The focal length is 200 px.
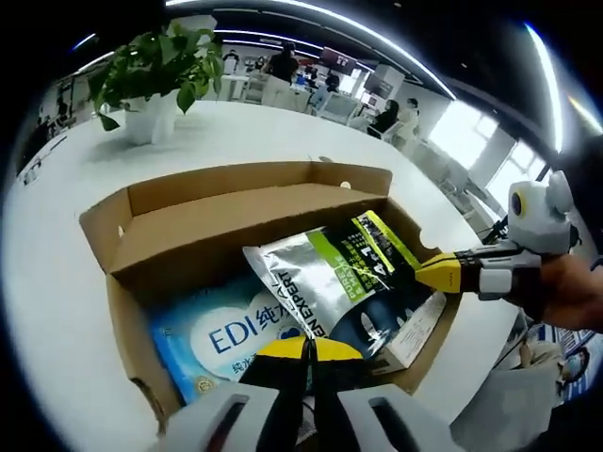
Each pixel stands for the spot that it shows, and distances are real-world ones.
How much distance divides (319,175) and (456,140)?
5048 mm

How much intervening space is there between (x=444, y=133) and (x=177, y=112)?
5.274 m

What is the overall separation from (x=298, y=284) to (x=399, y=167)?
31.81 inches

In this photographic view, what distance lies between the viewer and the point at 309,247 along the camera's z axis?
0.159 metres

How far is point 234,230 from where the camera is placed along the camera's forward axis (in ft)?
0.407

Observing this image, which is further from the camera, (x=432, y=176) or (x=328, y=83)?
(x=432, y=176)

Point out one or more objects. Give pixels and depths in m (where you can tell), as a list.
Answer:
- potted plant (155, 71)
- blue wipes pack (221, 339): 0.126 m
- table (283, 137): 0.506 m
- white carton (415, 331): 0.146 m
- open cardboard shoe box (127, 325)

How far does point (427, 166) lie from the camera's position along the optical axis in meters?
3.624

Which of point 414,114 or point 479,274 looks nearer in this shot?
point 479,274

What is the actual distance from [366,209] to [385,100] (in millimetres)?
3815

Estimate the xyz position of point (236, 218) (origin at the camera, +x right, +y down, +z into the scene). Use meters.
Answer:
(-0.056, -0.020, 0.141)

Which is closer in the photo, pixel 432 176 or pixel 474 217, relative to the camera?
pixel 474 217

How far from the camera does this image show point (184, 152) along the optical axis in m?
0.317

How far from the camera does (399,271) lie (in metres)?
0.173

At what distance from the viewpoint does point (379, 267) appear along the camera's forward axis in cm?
16.9

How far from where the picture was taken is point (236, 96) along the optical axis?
7.490 feet

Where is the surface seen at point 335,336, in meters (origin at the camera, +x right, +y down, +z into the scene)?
(0.017, 0.062, 0.126)

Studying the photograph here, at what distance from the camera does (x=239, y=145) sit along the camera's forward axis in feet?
1.295
